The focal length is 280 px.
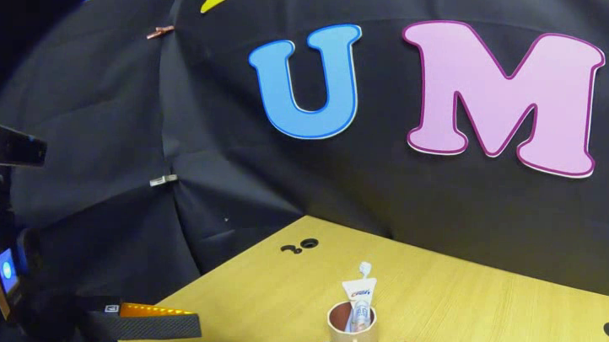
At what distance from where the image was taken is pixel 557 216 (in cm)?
34.0

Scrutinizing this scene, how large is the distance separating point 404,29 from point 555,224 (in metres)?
0.53

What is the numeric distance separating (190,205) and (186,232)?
0.14 metres

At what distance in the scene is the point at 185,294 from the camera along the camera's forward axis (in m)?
0.63

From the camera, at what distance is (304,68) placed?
0.61m

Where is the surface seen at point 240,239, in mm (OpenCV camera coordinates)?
(-266, 299, 1045)

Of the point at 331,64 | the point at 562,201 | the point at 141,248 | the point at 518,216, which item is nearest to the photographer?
the point at 562,201

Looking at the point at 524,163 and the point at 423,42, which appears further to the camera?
the point at 423,42

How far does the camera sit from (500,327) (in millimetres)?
314

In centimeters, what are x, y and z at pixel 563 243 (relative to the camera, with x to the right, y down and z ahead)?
(51.5, 13.2, 33.8)

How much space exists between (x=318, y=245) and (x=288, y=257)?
101 millimetres

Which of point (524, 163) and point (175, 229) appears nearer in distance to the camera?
point (524, 163)

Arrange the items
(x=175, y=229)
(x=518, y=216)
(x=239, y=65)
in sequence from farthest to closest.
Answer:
(x=175, y=229) > (x=239, y=65) > (x=518, y=216)

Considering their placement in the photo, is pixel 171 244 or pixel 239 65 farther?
pixel 171 244

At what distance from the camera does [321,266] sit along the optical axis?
0.66 meters

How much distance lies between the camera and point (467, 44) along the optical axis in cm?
37.4

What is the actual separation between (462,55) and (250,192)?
0.82 metres

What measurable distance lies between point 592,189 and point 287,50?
28.92 inches

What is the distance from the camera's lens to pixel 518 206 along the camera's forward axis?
403mm

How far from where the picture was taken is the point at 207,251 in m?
1.07

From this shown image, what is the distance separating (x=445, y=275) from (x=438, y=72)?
19.85 inches

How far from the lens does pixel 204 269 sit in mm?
1099

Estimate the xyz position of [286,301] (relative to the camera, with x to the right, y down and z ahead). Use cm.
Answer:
(-5.2, 32.0, 53.6)
